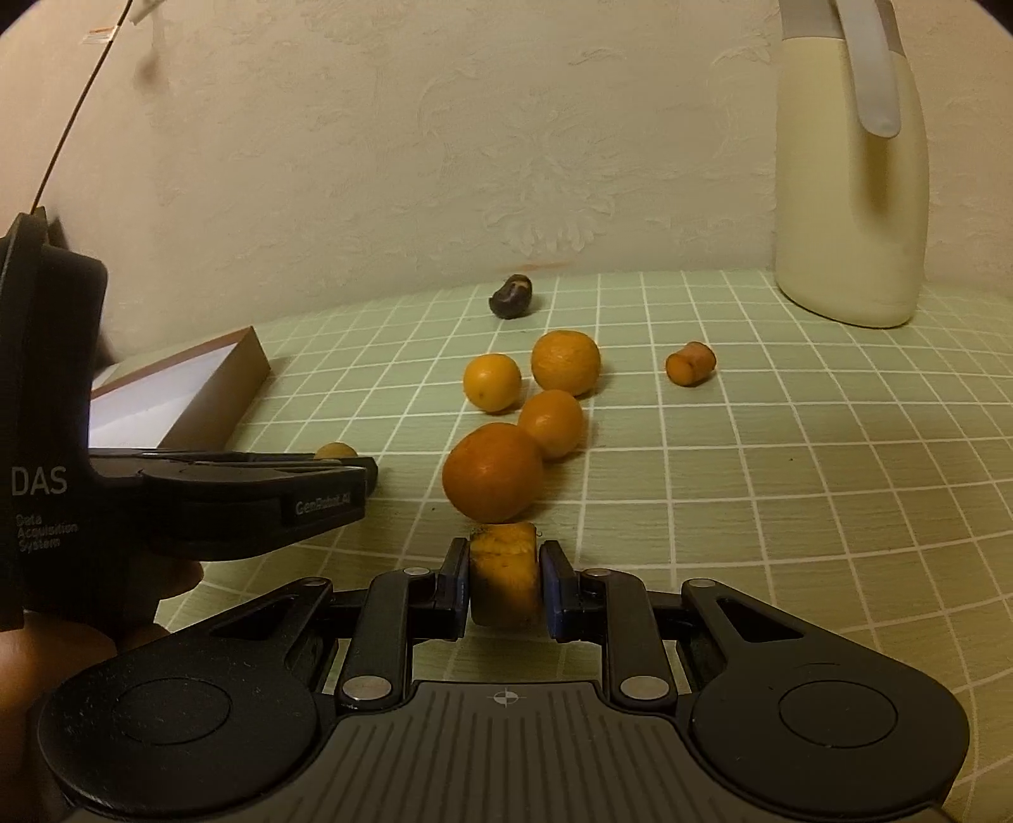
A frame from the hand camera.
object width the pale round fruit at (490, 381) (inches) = 1.3
